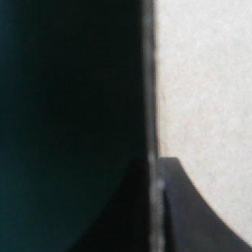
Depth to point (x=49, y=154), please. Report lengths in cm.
15.6 cm
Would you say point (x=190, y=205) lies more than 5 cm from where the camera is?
yes
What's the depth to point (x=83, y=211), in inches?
6.8 in
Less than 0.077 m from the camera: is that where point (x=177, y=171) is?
no
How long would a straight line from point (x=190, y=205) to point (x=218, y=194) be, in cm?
12.1 cm
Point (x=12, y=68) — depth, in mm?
139 mm
